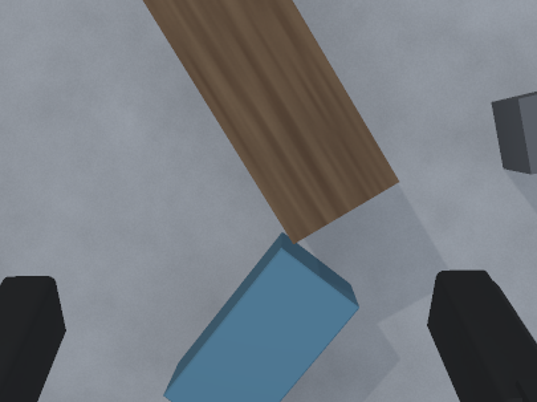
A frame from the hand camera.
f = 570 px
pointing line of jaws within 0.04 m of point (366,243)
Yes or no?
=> no
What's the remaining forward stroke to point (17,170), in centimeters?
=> The gripper's remaining advance to be level with point (17,170) is 14.0 cm.
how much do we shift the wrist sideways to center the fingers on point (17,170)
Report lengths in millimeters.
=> The horizontal offset in the image from the tool tip to point (17,170) is 100 mm left.
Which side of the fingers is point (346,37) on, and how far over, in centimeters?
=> Relative to the jaws, the side-to-side position of point (346,37) is 4.2 cm right.
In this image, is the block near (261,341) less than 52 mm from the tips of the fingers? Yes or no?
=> no
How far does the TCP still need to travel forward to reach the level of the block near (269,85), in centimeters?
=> To be level with the block near (269,85), the gripper must still advance 9.8 cm.
